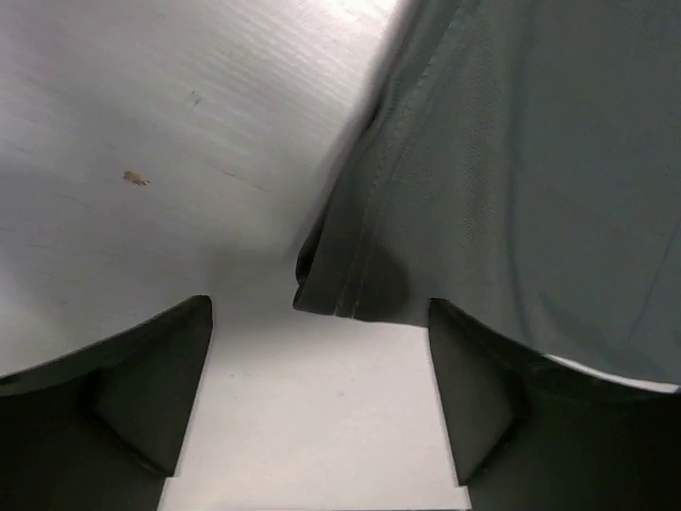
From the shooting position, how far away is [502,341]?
0.101 metres

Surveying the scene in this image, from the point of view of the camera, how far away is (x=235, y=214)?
133mm

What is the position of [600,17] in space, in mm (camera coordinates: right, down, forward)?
(79, -71, 122)

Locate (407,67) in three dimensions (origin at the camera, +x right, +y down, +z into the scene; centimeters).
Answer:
(2.1, -5.4, 11.7)

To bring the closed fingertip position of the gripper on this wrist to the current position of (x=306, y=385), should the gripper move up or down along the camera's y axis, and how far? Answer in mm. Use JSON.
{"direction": "down", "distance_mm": 44}

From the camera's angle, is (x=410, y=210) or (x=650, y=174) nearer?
(x=410, y=210)

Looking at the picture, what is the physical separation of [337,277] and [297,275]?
16 millimetres

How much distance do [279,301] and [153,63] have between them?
9.1 centimetres

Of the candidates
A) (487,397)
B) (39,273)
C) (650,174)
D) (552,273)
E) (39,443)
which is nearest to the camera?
(39,443)

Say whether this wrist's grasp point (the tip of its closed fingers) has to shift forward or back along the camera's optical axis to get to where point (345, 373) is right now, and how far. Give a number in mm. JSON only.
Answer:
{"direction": "forward", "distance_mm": 54}

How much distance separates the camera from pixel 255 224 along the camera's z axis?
0.450 ft

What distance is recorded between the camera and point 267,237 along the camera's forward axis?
0.465 ft

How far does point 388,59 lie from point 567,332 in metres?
0.179

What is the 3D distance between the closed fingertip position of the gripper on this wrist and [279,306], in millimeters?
21

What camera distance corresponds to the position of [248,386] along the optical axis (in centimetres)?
19.1

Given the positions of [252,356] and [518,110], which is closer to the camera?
[518,110]

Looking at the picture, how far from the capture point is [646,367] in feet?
0.908

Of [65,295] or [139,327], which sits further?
[65,295]

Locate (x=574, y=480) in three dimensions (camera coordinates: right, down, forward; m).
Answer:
(0.037, 0.034, 0.063)

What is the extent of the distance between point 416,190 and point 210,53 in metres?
0.077

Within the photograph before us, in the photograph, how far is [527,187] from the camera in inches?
6.15

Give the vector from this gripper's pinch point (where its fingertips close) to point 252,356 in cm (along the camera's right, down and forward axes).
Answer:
(-2.9, 2.4, 2.8)

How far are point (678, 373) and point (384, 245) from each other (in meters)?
0.289

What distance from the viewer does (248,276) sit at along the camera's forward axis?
15.0cm

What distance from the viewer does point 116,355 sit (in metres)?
0.091

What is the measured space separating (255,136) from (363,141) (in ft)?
0.107

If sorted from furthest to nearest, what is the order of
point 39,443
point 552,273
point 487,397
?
point 552,273 > point 487,397 > point 39,443
